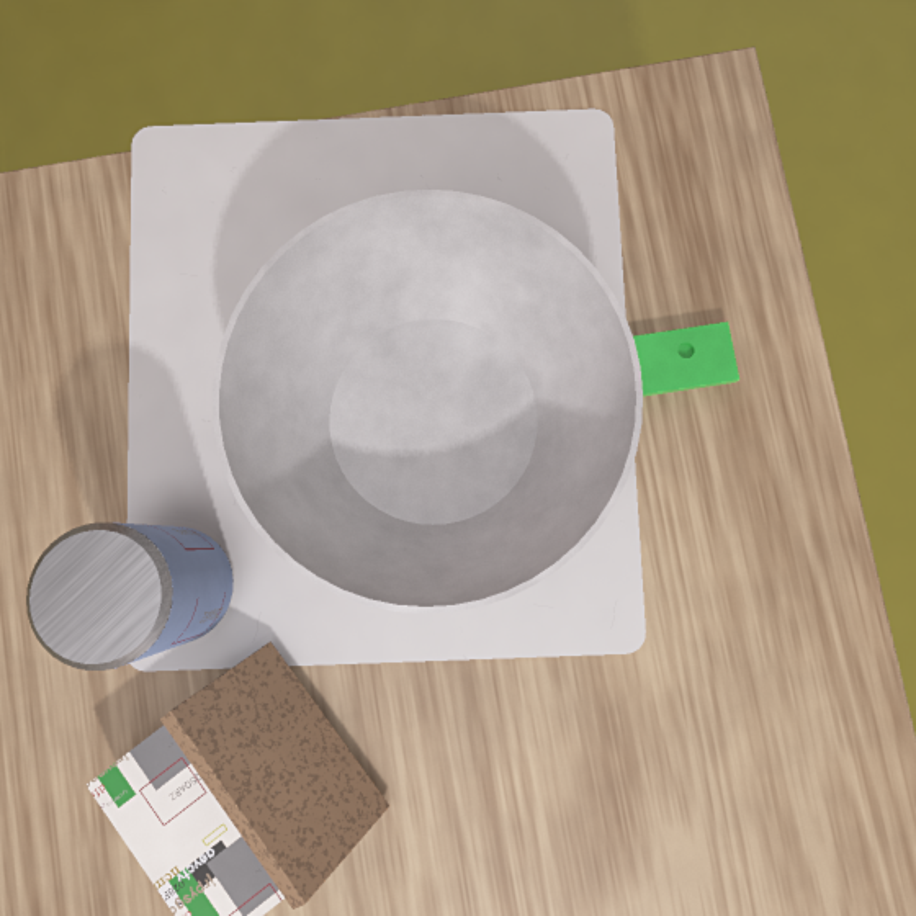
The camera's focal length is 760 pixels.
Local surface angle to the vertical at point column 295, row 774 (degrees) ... 39
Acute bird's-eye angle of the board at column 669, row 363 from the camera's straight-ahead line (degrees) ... 85
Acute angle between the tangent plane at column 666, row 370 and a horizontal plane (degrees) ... 0
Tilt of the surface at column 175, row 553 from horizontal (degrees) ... 90
